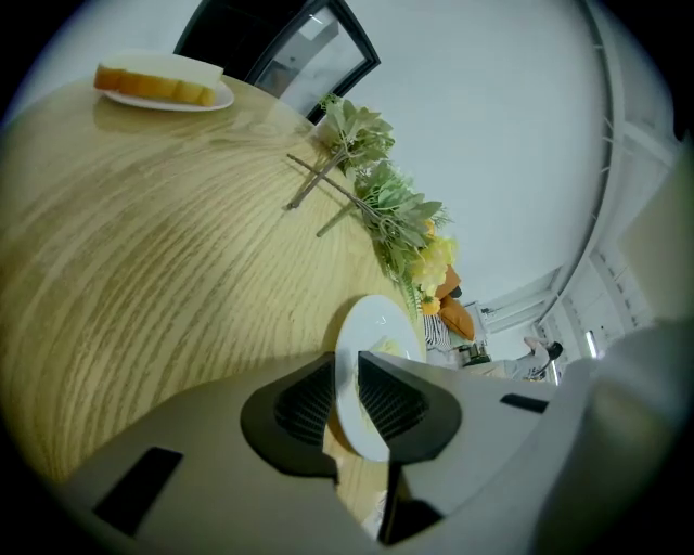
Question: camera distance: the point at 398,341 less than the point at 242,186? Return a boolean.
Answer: false

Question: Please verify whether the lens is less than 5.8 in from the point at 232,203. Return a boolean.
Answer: true

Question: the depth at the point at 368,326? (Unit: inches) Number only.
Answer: 5.6

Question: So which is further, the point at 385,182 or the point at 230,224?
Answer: point at 385,182

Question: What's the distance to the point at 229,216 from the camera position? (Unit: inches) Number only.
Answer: 3.6

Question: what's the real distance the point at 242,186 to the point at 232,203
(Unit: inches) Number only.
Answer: 0.8

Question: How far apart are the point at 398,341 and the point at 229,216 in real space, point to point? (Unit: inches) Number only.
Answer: 7.2

